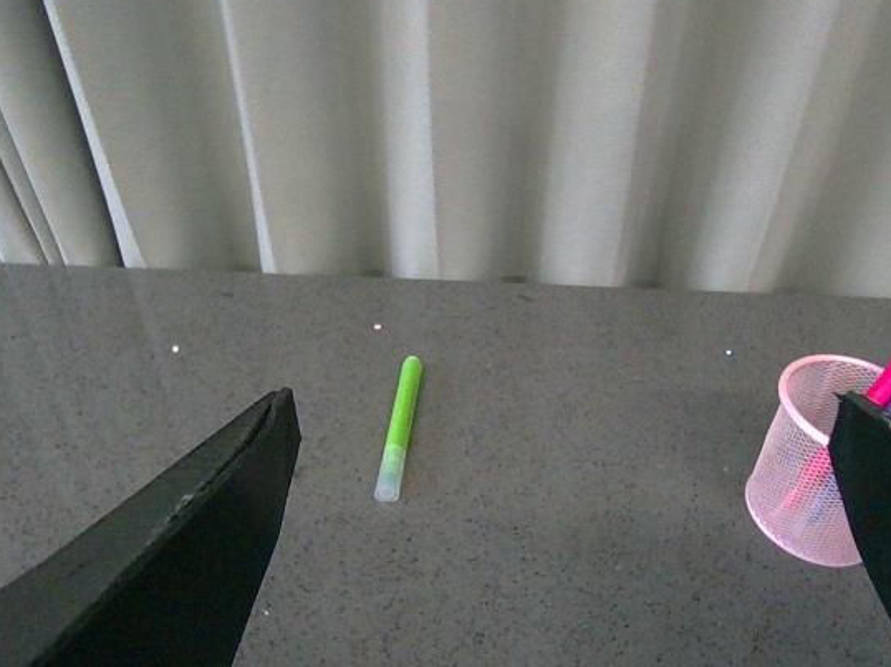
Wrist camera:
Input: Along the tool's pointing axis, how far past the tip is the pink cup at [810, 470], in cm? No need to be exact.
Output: The pink cup at [810, 470] is 19 centimetres ahead.
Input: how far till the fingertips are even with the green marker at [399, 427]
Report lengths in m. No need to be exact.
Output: Something like 0.28 metres.
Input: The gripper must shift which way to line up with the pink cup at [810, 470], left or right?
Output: Pretty sure it's right.
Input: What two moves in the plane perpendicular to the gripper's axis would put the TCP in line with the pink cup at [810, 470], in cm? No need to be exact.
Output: It's 17 centimetres right and 21 centimetres down in the gripper's frame.
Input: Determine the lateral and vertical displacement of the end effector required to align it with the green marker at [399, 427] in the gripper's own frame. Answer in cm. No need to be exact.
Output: Go 8 centimetres left and 26 centimetres down.
